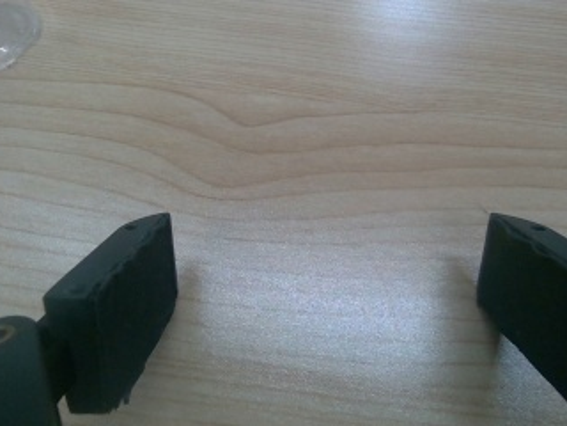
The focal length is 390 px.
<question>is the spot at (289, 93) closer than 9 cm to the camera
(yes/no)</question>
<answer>No</answer>
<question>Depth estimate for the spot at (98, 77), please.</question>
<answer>14 cm, roughly.</answer>
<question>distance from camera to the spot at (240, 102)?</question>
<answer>14 cm or so.</answer>
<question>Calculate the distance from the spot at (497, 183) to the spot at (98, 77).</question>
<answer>Estimated: 14 cm.</answer>
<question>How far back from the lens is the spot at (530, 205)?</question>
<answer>The camera is 11 cm from the spot at (530, 205).</answer>
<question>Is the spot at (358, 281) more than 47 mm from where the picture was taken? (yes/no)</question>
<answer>Yes</answer>
